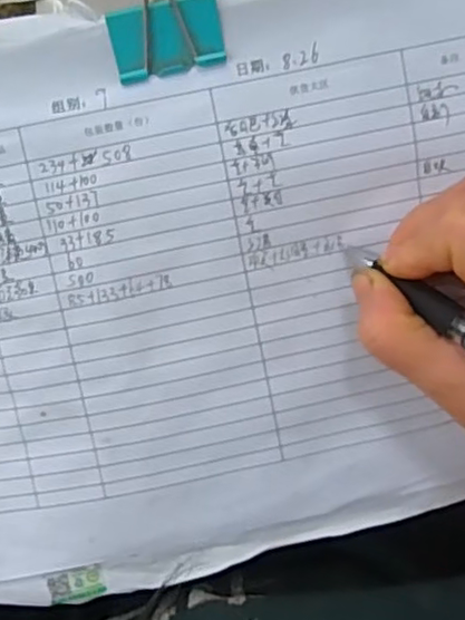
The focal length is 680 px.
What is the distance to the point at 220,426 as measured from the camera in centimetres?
28.5

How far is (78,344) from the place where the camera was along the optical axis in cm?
27.2

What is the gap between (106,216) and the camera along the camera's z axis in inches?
10.29

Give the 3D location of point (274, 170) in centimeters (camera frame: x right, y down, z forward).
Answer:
(1.6, -5.5, 26.2)

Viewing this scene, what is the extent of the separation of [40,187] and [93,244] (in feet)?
0.098

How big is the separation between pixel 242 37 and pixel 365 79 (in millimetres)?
50

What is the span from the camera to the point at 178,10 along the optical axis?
24.2 cm

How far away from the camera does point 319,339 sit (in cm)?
28.1

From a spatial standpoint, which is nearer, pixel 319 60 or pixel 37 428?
pixel 319 60

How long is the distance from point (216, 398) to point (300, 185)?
0.302ft

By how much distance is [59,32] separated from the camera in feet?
0.798

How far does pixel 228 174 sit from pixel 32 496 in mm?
156

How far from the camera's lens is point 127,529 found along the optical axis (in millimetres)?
293

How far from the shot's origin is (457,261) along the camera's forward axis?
0.221 m

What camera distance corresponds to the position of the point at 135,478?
0.938 feet

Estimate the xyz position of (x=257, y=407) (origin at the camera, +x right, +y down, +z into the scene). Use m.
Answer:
(0.009, 0.038, 0.284)

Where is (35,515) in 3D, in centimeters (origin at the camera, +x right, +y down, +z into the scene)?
(-8.3, 8.4, 29.1)

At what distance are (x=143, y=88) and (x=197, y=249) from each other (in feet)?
0.214

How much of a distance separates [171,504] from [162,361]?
2.40 inches
